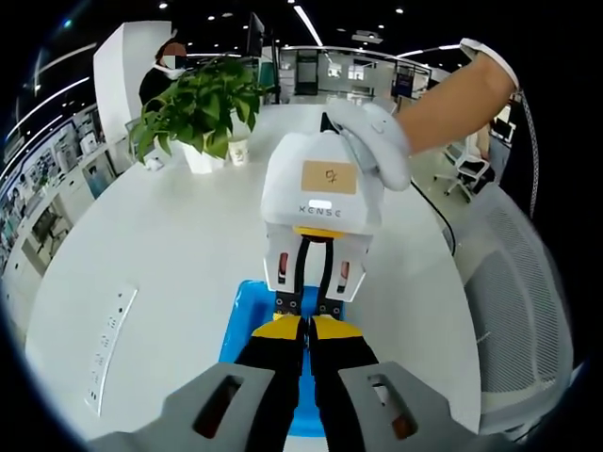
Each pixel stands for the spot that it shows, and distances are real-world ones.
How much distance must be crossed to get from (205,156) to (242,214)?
0.26 m

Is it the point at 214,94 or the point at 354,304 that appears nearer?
the point at 354,304

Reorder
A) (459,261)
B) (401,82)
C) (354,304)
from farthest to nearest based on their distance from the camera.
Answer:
(401,82) → (459,261) → (354,304)

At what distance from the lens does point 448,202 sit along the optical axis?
65.85 inches

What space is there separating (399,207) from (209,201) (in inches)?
17.10

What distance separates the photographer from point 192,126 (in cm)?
36.0

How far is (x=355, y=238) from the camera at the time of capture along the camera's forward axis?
0.15m

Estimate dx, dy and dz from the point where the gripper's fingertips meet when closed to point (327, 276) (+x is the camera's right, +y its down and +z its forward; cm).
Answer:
(1.5, -1.8, 4.3)

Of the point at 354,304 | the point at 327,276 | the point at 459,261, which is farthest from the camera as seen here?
the point at 459,261

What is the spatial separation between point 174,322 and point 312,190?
278 millimetres

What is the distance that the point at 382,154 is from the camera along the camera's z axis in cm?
9.2

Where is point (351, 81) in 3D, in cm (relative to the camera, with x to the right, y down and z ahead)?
(126.7, -395.6, 424.0)

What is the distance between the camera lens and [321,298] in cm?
15.7

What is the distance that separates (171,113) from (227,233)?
34.5cm

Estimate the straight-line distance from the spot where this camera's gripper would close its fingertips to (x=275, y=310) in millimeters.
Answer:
56

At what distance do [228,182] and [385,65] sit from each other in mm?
5846

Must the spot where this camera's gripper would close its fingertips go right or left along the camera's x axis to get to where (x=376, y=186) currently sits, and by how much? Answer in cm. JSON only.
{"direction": "right", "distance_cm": 3.9}

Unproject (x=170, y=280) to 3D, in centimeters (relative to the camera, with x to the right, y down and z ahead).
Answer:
(-22.6, 8.9, 26.9)

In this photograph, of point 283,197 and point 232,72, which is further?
point 232,72

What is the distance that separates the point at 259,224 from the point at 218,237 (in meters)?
0.08

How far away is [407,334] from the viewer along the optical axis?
21.5cm

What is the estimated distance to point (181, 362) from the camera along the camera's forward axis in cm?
17.8

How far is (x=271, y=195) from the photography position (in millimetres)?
98

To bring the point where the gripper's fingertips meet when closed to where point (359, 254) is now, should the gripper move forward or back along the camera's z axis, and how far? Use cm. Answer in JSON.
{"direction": "forward", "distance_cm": 3.6}

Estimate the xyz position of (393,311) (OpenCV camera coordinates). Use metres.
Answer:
(0.124, 0.119, 0.243)

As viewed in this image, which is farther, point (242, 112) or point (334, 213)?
point (242, 112)

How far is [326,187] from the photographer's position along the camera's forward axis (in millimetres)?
91
